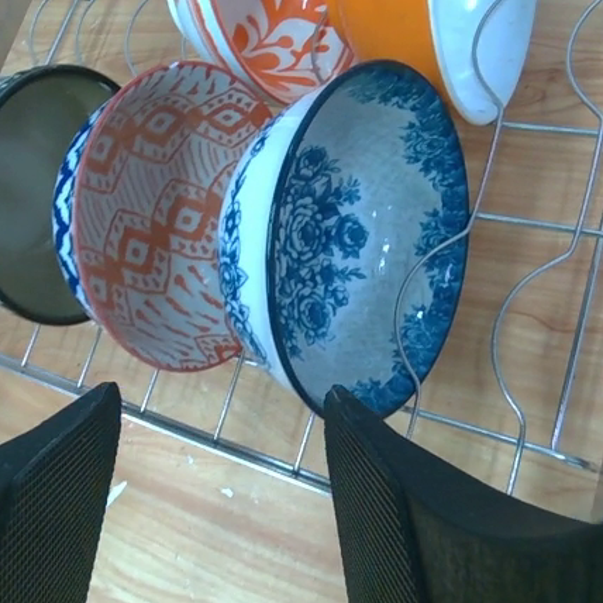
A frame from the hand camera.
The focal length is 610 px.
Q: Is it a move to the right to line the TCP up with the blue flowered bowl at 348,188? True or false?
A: True
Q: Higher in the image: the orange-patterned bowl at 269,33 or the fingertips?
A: The orange-patterned bowl at 269,33
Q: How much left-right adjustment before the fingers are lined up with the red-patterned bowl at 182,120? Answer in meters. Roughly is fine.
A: Left: 0.02 meters
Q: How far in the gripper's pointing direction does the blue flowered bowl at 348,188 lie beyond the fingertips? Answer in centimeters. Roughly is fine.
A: Around 12 centimeters
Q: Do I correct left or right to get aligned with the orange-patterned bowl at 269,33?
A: Right
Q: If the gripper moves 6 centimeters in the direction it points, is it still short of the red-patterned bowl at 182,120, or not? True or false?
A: True
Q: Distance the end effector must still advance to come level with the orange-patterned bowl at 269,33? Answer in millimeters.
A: Around 223 millimeters
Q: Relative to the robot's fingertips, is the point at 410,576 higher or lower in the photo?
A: Lower
